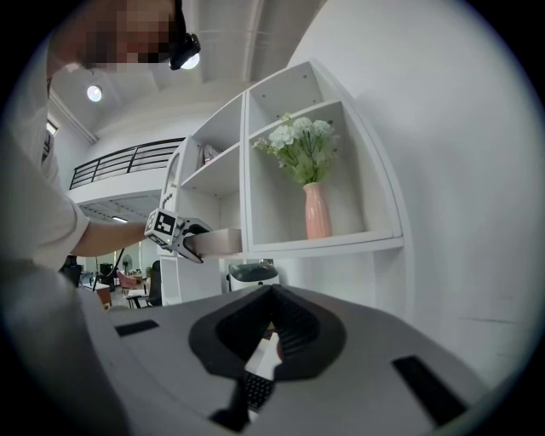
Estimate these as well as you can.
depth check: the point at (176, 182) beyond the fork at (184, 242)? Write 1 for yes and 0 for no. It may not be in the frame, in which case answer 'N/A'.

N/A

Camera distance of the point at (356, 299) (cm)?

approx. 39.8 centimeters

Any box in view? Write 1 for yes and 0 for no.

1

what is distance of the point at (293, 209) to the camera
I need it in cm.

approx. 49.1 centimeters

